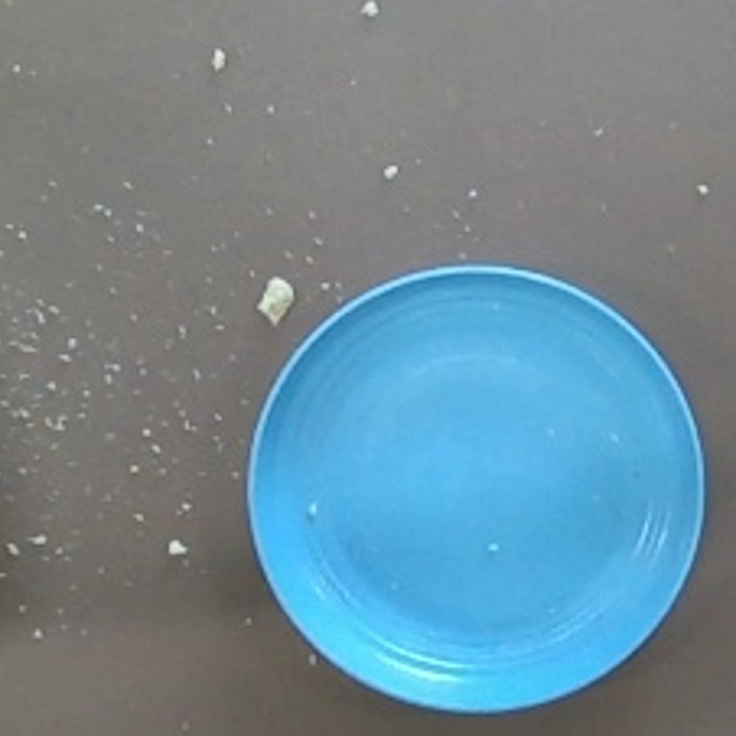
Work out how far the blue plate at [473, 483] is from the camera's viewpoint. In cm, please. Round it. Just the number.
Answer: 57
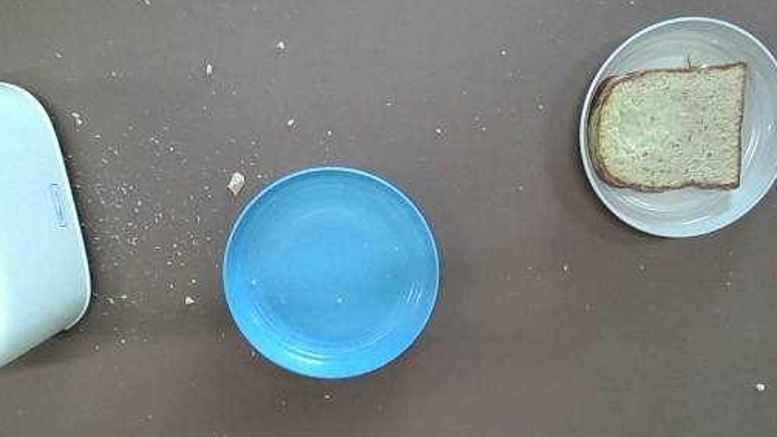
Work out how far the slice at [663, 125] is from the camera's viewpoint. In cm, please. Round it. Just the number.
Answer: 54
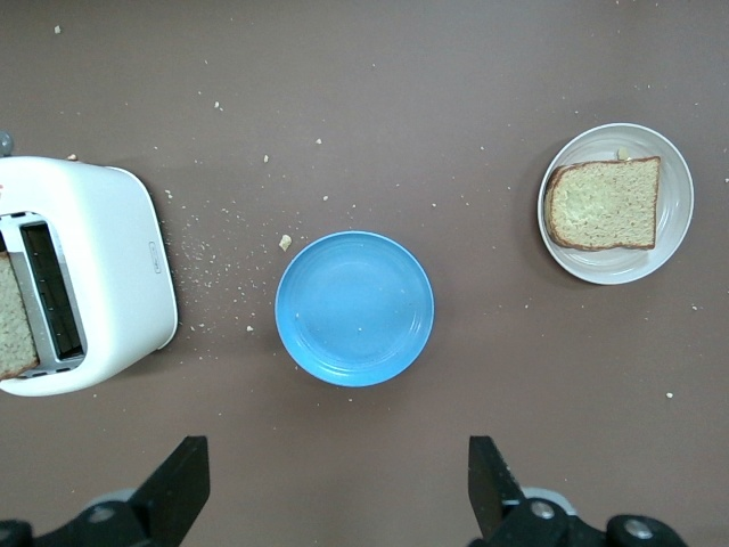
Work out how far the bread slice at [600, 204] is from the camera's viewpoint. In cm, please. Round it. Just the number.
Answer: 54
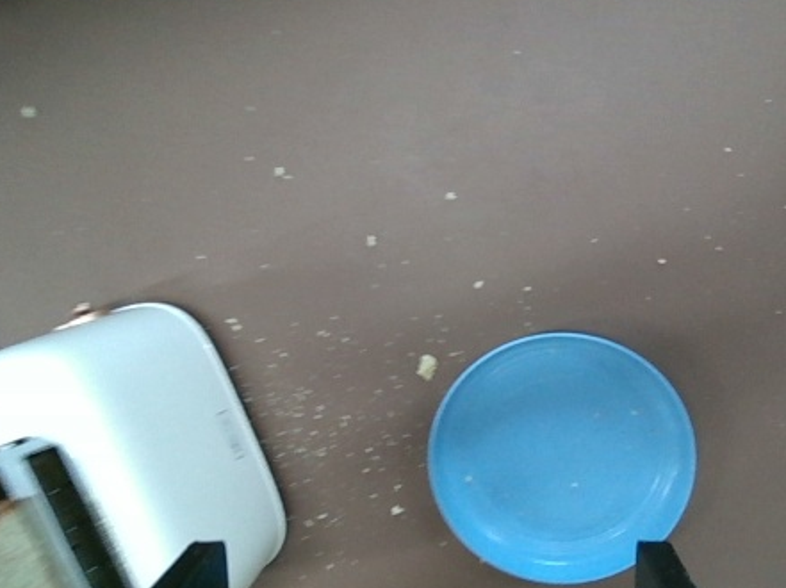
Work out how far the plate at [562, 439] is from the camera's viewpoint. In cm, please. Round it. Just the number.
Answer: 53
